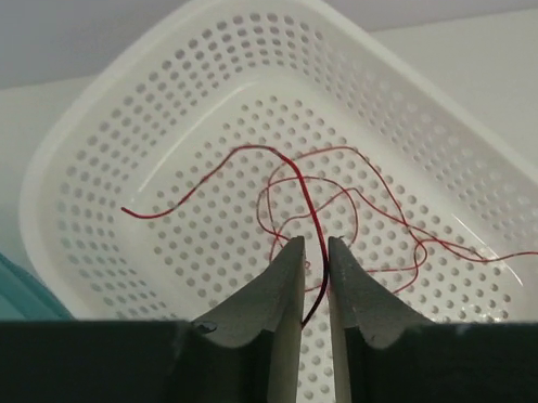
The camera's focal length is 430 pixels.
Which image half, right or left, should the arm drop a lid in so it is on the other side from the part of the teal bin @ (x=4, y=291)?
right

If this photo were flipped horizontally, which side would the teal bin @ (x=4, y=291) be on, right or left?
right

